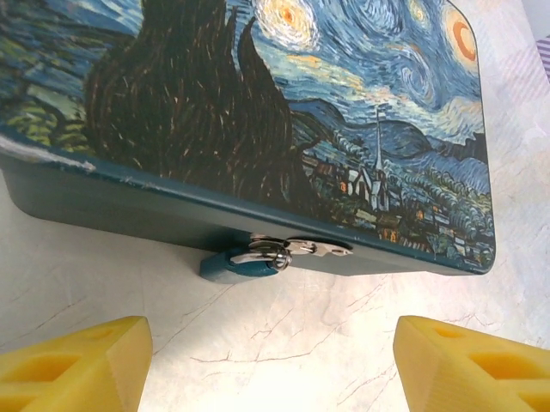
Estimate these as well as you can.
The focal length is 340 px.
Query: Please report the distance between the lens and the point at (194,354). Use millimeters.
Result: 137 millimeters
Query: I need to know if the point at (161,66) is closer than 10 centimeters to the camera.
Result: yes
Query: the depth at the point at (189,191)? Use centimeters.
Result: 7.0 centimeters
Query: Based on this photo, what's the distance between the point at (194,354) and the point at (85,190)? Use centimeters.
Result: 9.5 centimeters
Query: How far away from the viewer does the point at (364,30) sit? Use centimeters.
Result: 11.8 centimeters
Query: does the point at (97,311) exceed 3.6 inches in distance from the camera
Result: yes
